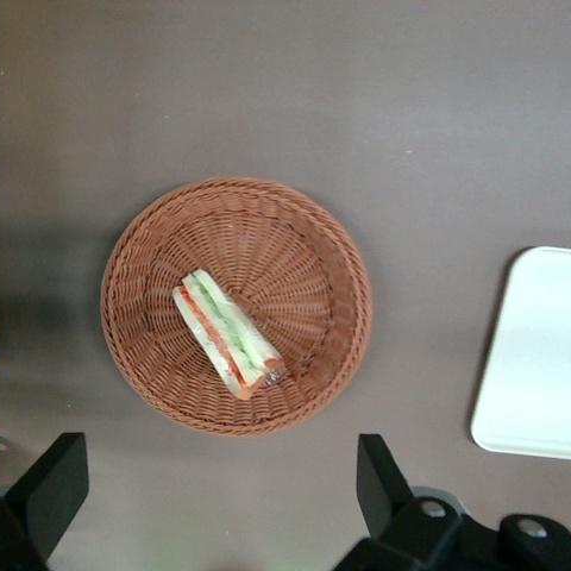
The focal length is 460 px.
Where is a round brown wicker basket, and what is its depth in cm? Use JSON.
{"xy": [271, 246], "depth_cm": 51.8}
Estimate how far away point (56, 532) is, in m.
0.127
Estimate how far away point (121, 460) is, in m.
0.614
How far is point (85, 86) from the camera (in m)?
0.495
